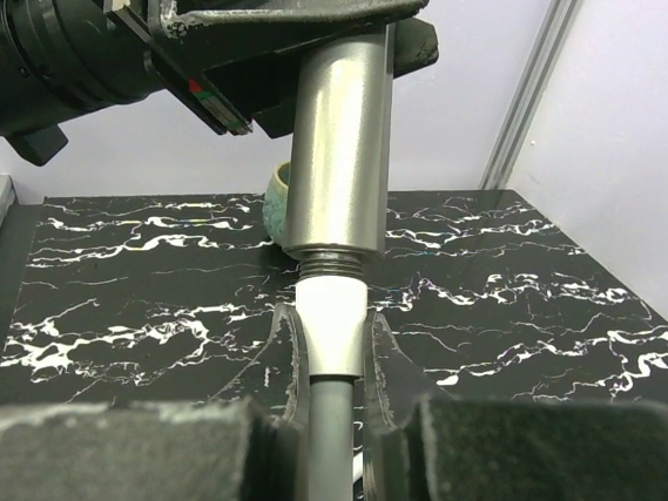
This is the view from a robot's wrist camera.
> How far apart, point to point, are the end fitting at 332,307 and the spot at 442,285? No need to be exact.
approximately 43 cm
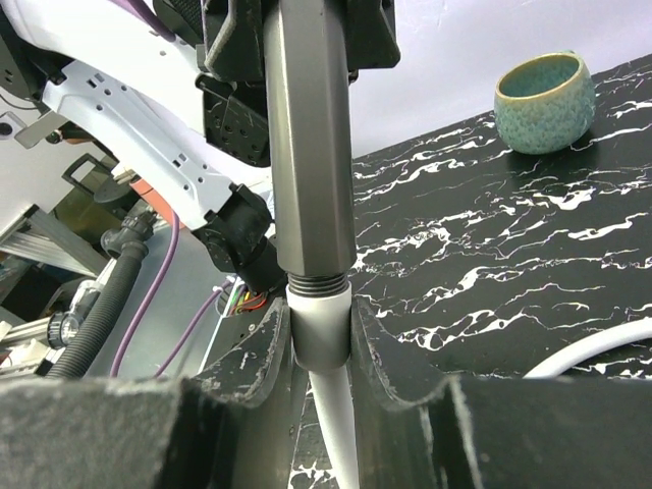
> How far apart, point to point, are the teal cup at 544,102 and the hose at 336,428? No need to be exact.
approximately 43 cm
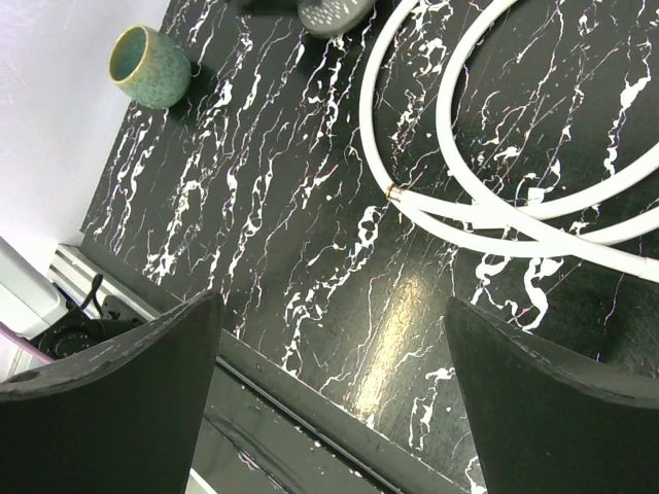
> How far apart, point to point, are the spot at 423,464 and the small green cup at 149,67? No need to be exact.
approximately 60 cm
